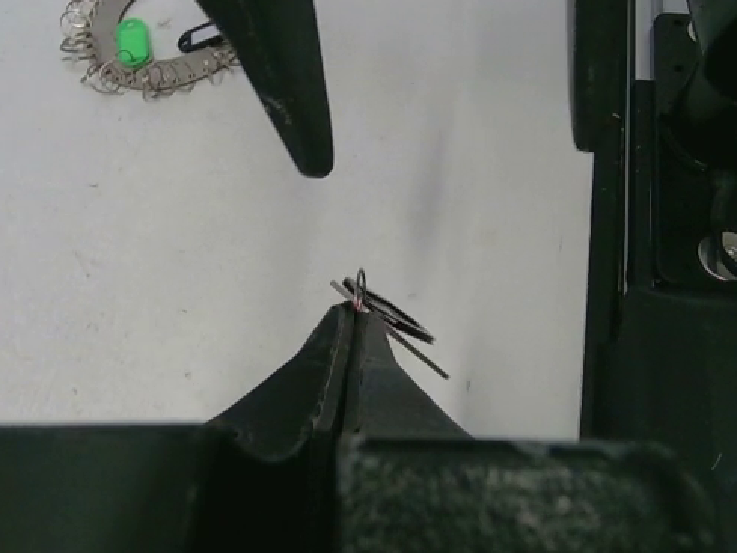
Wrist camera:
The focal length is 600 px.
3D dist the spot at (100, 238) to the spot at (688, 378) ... 34 centimeters.
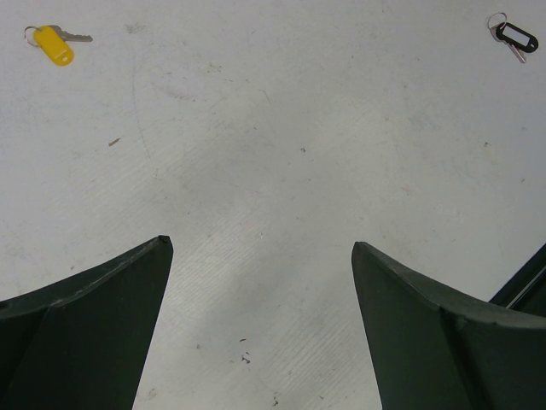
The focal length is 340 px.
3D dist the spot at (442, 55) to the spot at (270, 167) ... 23 centimeters.
